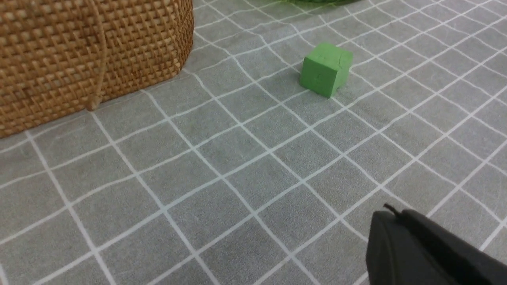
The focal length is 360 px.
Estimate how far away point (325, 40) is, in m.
0.444
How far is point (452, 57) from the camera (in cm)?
44.7
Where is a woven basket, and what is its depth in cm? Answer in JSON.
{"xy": [59, 55], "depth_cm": 26.3}
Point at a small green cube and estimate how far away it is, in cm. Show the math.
Location: (325, 69)
Edge pixels: (316, 93), (334, 46)
Size in the image = sqrt((334 - 316)^2 + (93 - 46)^2) = 50 px
Real size ≈ 4.8 cm
Depth = focal length * real size / size in the image = 360 * 4.8 / 50 = 34.6 cm
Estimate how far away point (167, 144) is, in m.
0.291
